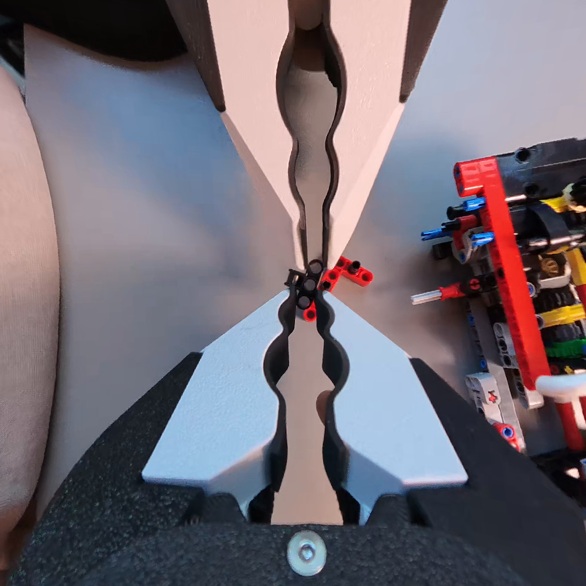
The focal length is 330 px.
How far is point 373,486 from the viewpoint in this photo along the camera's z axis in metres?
0.064

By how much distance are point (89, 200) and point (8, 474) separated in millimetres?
141

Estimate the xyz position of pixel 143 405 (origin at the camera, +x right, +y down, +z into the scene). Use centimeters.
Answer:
(-3.6, 2.8, 7.8)

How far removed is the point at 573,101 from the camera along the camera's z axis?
0.202m

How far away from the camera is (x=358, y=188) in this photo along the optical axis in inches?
5.01

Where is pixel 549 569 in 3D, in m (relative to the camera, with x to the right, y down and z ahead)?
(0.040, 0.043, 0.045)

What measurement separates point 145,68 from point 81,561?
241mm

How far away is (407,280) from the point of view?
0.183m

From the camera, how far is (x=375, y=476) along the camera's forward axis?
0.205 ft

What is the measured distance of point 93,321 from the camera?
18.2 cm

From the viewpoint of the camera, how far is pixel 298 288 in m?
0.143

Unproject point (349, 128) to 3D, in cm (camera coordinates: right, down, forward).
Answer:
(2.0, -5.6, 11.9)

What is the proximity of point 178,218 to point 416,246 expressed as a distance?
135mm

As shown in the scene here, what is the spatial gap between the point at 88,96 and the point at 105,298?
0.389 ft

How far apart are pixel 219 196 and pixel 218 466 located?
0.160 meters

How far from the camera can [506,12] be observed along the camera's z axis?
21.4 centimetres

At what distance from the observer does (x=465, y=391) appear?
0.170m
